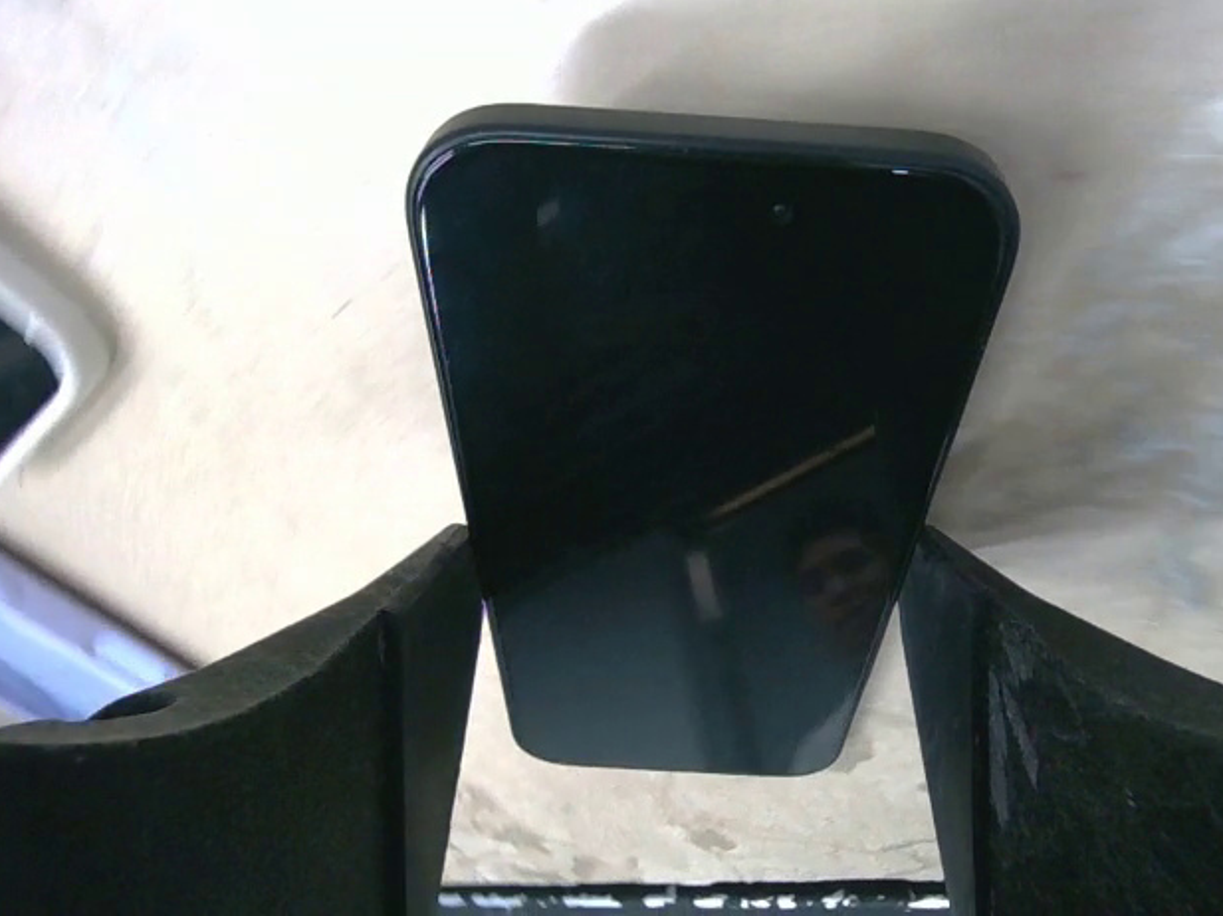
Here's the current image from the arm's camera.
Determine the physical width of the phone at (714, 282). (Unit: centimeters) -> ~6.9 cm
